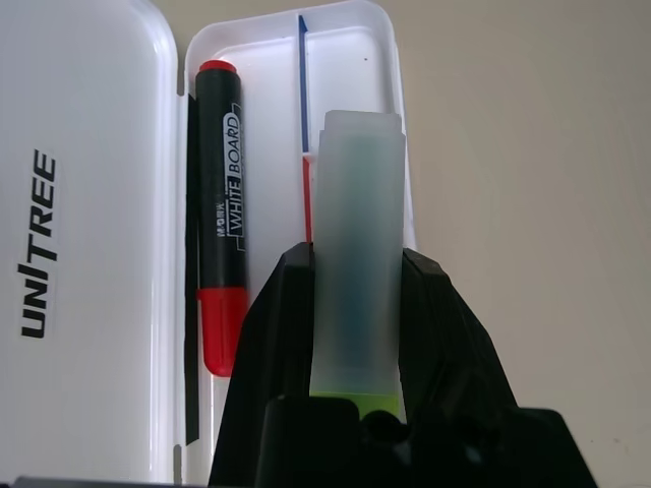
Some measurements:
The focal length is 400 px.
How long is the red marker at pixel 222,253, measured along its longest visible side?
4.9 inches
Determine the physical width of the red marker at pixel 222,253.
0.6 inches
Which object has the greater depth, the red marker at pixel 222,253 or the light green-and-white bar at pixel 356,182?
The red marker
